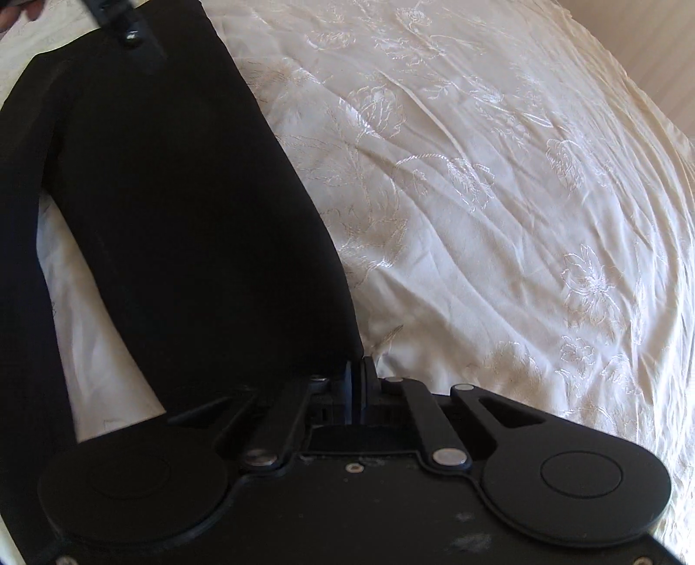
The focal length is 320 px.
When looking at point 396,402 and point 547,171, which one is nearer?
point 396,402

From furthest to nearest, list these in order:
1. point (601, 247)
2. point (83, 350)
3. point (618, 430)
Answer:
point (601, 247), point (618, 430), point (83, 350)

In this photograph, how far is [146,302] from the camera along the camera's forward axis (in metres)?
0.14

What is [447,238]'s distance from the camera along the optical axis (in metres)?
0.19

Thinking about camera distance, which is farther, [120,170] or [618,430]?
[618,430]

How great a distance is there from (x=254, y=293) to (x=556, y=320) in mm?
188

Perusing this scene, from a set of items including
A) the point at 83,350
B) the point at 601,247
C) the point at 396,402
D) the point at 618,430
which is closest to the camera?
the point at 396,402

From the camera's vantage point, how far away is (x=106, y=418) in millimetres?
129

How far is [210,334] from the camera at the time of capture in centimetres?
14.2

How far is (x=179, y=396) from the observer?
0.436ft

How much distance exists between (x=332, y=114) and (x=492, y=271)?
0.494ft

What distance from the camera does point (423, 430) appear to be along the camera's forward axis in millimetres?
66

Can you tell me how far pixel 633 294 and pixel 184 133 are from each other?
1.195ft

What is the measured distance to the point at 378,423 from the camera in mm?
91

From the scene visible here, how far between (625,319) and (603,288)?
0.04 metres

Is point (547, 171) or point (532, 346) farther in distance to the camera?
point (547, 171)

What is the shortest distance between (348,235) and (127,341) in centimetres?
13.4

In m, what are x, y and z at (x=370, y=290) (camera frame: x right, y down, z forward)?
(0.007, 0.001, 0.165)

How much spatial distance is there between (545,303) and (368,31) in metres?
0.30

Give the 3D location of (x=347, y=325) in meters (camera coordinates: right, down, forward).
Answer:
(-0.004, 0.017, 0.151)

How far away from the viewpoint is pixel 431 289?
177 mm

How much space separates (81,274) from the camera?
14.4cm

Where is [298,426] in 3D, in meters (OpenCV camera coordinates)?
(-0.014, 0.032, 0.070)
